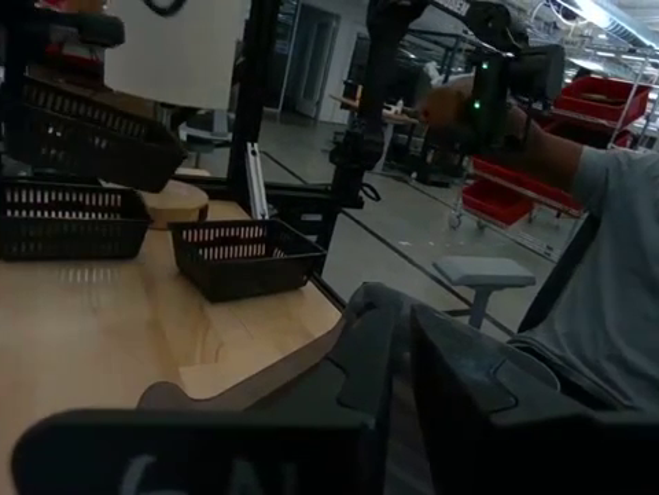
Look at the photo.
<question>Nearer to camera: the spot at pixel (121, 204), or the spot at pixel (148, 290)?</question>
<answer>Between the spot at pixel (121, 204) and the spot at pixel (148, 290), the one that comes first in depth is the spot at pixel (148, 290).</answer>
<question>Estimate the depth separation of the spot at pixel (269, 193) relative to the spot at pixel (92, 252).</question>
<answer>In this image, the spot at pixel (269, 193) is behind the spot at pixel (92, 252) by roughly 358 mm.</answer>
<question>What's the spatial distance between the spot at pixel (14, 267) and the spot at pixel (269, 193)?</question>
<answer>From the spot at pixel (14, 267) to the spot at pixel (269, 193) it is 450 mm.</answer>
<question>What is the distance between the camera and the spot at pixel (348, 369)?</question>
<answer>The distance from the camera to the spot at pixel (348, 369) is 71 mm.</answer>
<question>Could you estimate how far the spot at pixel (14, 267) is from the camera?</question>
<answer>The z-distance from the camera to the spot at pixel (14, 267) is 471 mm.</answer>
